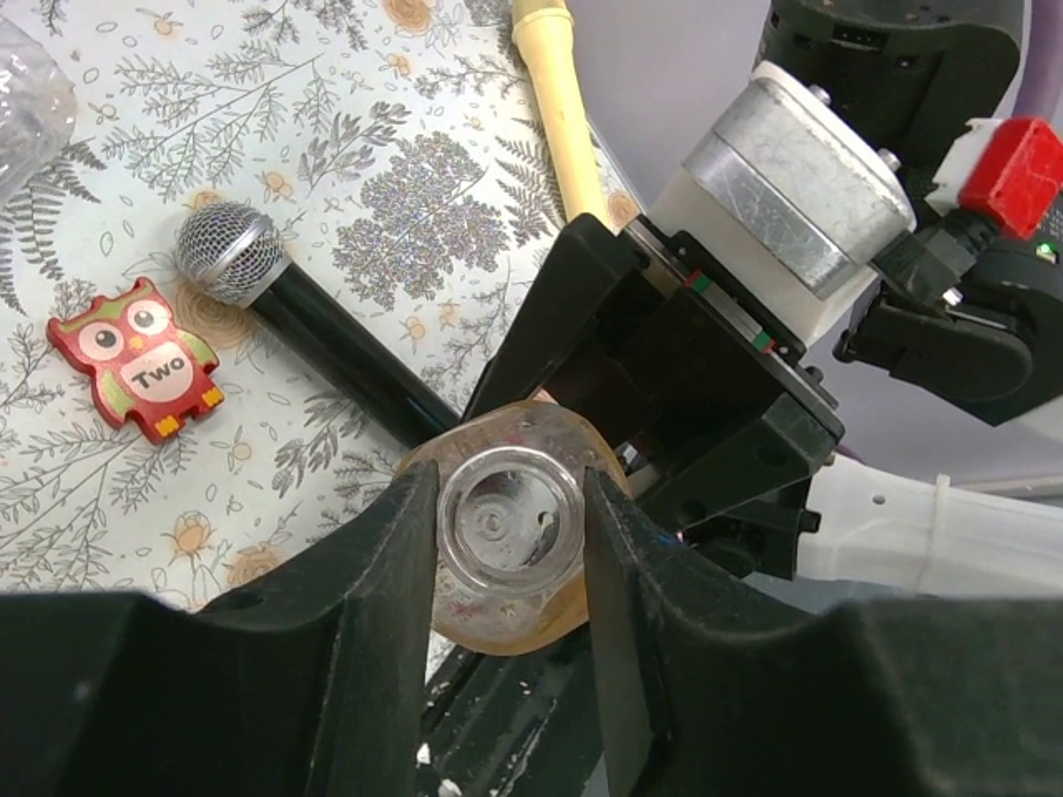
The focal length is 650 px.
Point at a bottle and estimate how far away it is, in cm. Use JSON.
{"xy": [510, 596], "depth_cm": 14.8}
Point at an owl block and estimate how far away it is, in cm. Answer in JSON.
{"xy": [150, 366], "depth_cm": 30.2}
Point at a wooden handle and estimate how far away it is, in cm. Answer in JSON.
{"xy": [543, 25], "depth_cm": 50.3}
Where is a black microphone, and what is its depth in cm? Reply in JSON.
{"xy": [230, 249], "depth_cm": 30.6}
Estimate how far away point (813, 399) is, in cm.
17.6
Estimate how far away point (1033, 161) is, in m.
0.126
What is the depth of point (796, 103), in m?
0.124
